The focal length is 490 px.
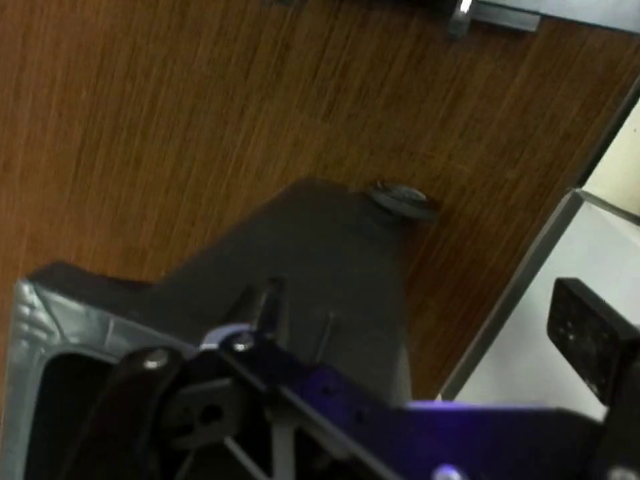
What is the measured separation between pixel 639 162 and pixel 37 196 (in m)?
1.641

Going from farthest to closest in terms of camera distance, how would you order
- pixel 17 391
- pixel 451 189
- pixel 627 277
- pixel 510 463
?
pixel 451 189
pixel 627 277
pixel 17 391
pixel 510 463

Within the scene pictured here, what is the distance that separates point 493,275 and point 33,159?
4.430 ft

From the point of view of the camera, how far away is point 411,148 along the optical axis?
126.3 centimetres

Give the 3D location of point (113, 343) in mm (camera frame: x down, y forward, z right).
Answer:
(93, 439, -185)

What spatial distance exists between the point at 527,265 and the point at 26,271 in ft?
4.920

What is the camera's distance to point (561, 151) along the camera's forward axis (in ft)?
3.927

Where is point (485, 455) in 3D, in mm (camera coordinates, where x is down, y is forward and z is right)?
(37, 84, 29)

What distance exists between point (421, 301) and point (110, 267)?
3.073 ft

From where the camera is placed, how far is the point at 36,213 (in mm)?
1489

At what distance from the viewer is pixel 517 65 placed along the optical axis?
115.7 cm

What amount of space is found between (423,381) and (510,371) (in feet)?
1.243

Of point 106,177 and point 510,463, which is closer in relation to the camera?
point 510,463

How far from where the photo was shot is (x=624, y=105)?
1.142 metres

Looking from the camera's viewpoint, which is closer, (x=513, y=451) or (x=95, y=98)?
(x=513, y=451)

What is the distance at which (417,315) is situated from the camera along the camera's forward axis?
139.0 centimetres

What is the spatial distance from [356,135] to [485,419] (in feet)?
4.010

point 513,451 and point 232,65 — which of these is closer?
point 513,451

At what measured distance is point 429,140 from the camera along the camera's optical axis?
4.097 feet

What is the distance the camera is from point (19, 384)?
46.2 centimetres

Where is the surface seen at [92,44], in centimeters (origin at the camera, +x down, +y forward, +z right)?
(-52.4, 131.7, -60.9)

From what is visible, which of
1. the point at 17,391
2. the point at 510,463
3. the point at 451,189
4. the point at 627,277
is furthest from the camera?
the point at 451,189

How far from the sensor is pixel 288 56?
124.8 centimetres
